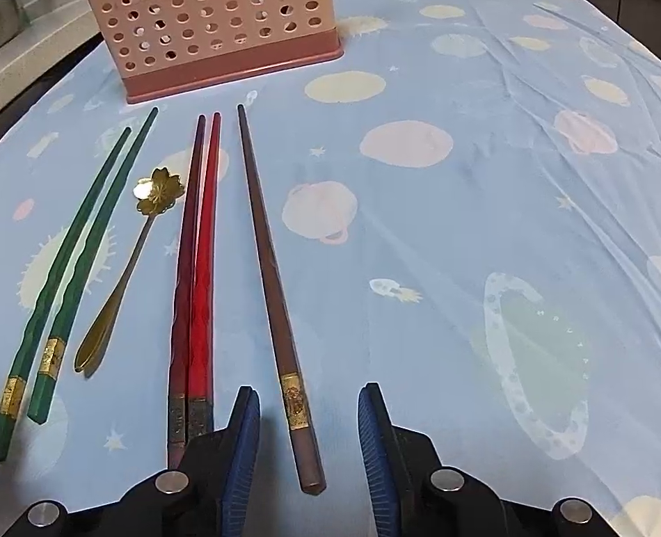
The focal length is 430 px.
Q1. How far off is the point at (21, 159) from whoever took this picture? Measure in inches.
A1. 11.7 inches

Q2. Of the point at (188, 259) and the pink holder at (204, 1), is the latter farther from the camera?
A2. Yes

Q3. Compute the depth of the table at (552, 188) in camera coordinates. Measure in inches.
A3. 7.4 inches

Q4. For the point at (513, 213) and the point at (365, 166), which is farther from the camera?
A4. The point at (365, 166)

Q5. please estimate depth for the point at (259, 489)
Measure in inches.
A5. 4.7 inches

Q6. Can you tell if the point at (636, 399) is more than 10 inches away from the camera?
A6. No

